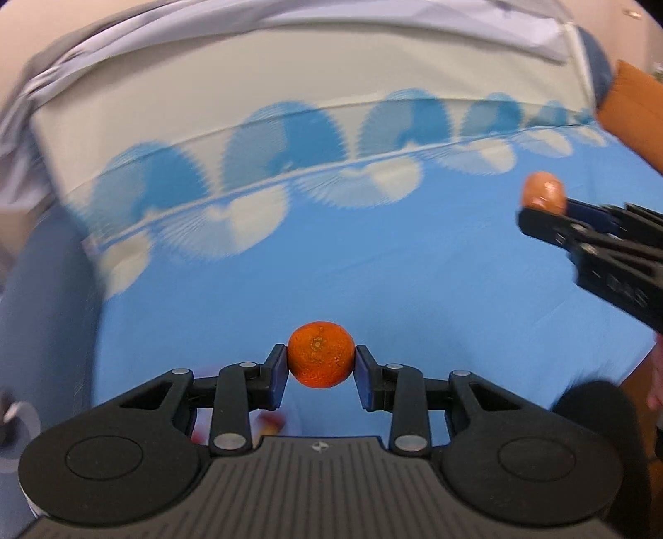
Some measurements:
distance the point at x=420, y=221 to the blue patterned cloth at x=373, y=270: 143 millimeters.
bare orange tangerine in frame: True.
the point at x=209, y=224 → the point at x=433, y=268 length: 437 millimeters.
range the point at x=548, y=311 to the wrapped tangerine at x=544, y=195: 314 millimeters.
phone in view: False.
